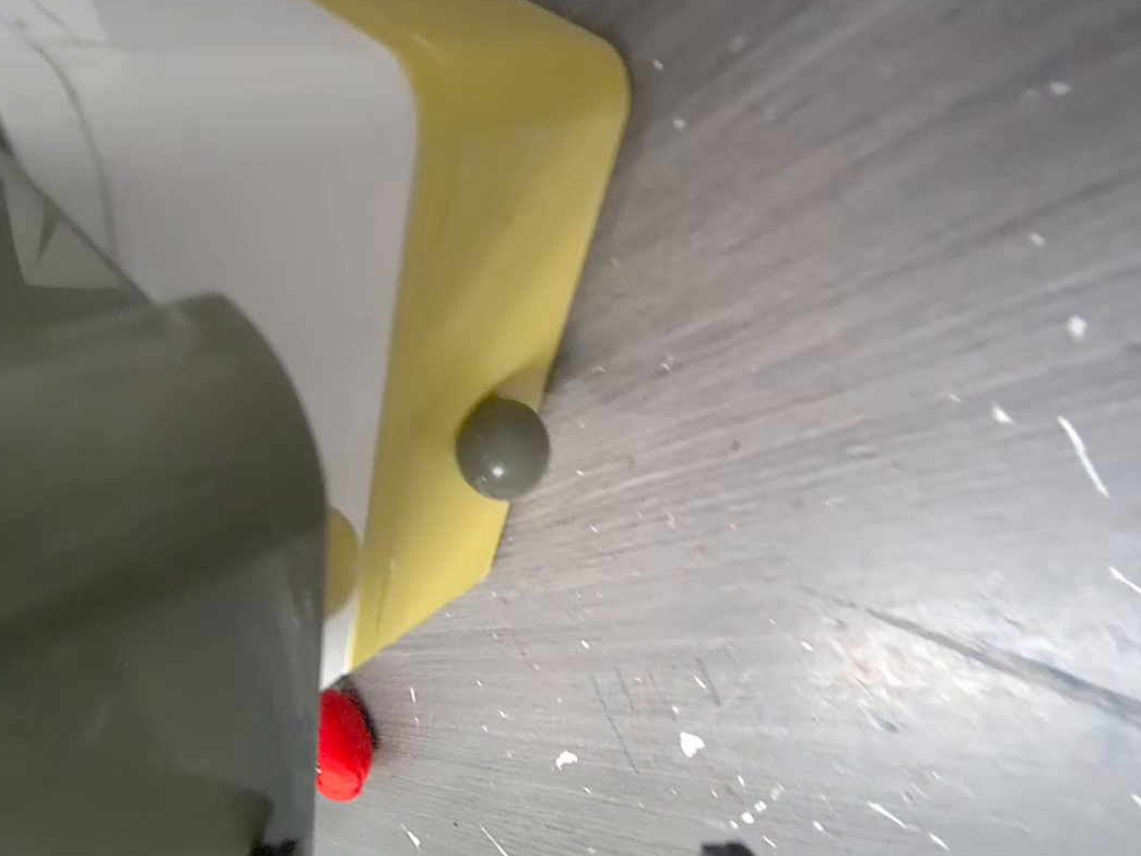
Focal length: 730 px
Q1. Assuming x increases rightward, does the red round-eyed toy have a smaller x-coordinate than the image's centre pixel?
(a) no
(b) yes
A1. b

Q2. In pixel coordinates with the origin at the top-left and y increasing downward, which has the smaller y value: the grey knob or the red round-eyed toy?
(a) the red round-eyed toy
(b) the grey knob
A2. b

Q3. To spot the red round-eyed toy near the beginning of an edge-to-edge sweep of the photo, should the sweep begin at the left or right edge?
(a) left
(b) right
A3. a

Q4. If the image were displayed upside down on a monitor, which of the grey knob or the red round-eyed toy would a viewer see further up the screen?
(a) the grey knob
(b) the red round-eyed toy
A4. b

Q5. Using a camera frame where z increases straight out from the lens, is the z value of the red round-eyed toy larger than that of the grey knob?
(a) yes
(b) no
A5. a

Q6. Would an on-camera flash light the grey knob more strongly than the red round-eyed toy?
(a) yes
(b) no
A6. a

